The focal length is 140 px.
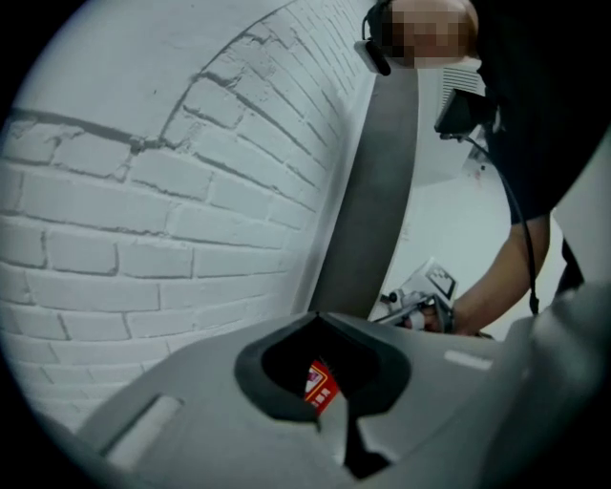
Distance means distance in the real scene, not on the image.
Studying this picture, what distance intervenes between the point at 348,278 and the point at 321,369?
0.268 meters

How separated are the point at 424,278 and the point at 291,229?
29.9 centimetres

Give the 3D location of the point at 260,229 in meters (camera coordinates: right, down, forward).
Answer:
(-0.101, -0.029, 0.291)

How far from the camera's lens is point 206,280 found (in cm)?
22.5

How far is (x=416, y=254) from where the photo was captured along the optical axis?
2330 mm

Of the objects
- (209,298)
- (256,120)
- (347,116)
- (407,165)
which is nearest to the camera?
(256,120)

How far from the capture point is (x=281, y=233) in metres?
0.341

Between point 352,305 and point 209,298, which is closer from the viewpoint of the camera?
point 209,298

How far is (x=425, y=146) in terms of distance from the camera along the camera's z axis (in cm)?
167.6

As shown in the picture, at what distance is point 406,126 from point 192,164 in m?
0.596

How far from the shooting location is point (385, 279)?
1.231ft

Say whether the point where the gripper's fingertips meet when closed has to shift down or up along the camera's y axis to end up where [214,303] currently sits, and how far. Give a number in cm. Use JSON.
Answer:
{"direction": "down", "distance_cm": 6.7}

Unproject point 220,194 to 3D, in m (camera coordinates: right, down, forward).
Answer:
(-0.143, -0.080, 0.206)

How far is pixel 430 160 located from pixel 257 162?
10.314ft

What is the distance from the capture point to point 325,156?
37.6 centimetres

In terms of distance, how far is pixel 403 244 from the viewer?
2.504 meters

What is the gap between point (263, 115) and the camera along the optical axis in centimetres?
20.7

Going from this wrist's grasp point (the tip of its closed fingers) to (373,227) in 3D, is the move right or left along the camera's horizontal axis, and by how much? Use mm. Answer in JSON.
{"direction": "right", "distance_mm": 183}

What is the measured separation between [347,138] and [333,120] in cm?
8.4

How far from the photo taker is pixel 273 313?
0.407 metres

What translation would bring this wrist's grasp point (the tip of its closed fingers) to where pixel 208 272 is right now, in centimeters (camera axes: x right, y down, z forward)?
(-18.7, -0.1, 11.5)

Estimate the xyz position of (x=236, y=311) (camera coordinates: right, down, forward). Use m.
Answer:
(-0.168, 0.159, 0.295)

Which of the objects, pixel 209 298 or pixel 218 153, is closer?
pixel 218 153

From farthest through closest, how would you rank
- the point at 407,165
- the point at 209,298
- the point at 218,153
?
the point at 407,165 > the point at 209,298 > the point at 218,153

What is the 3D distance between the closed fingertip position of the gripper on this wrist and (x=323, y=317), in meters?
0.010

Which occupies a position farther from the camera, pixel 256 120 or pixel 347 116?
pixel 347 116

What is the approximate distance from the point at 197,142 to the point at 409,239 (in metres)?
3.116
